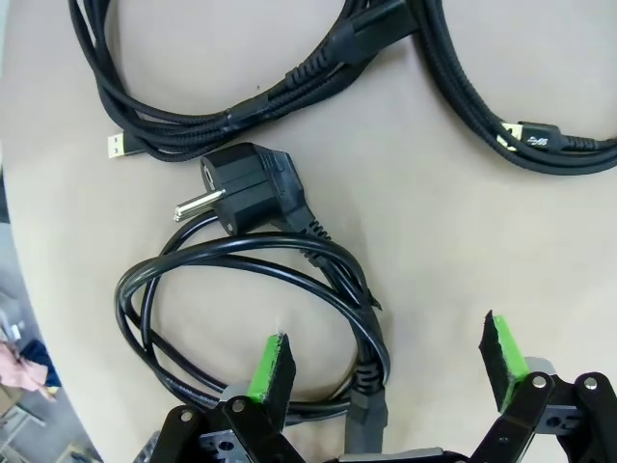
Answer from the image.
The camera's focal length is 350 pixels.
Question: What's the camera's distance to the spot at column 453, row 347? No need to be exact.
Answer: 18 centimetres

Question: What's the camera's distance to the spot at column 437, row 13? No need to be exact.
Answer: 12 centimetres

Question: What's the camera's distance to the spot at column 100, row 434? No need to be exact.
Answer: 29 centimetres

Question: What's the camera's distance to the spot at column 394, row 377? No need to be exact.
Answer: 20 centimetres

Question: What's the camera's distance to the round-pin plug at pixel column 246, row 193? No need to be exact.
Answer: 14 centimetres

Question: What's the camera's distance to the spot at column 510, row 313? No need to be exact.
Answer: 17 centimetres

